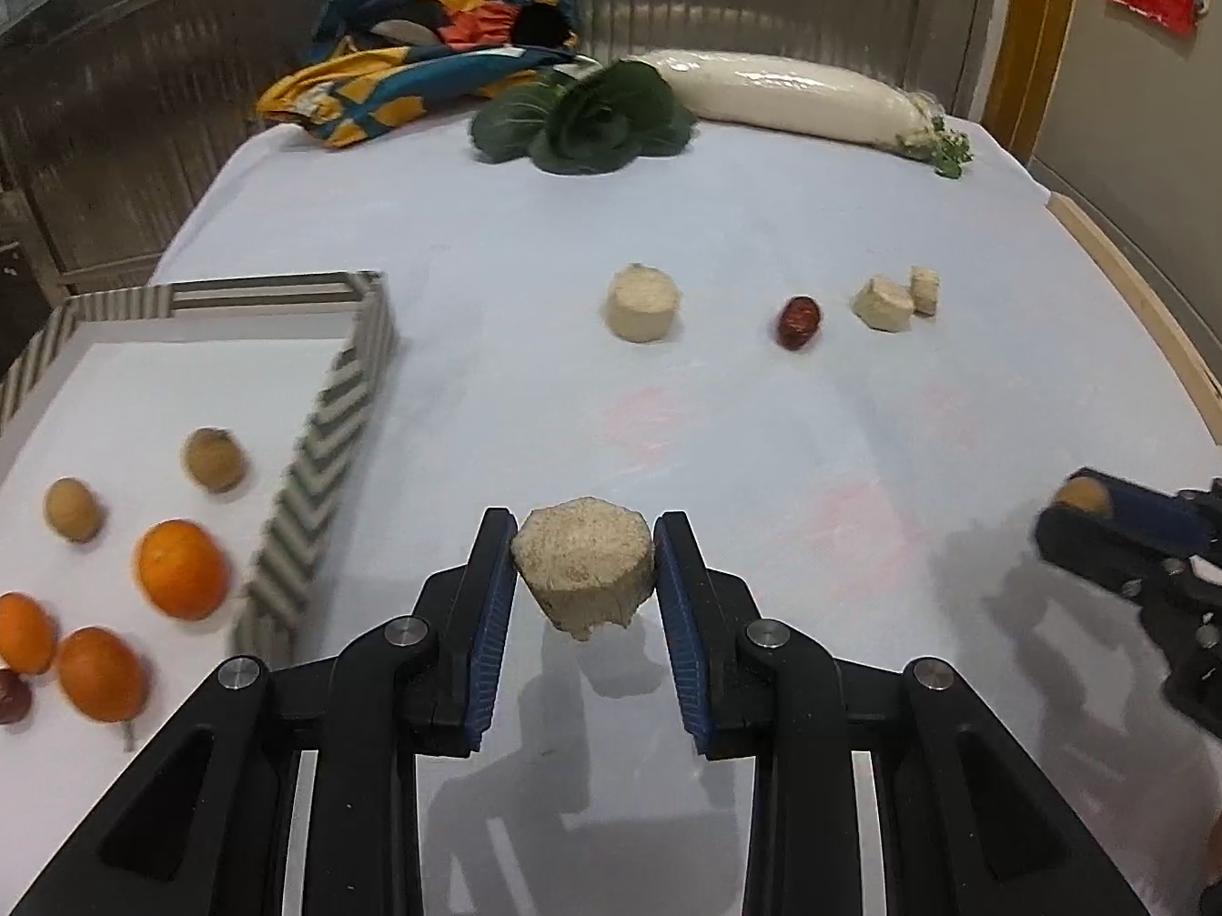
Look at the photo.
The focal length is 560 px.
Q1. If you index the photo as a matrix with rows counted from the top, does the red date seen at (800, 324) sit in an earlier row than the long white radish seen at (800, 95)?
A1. no

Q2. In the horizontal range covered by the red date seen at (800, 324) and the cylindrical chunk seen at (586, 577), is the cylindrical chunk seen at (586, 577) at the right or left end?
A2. left

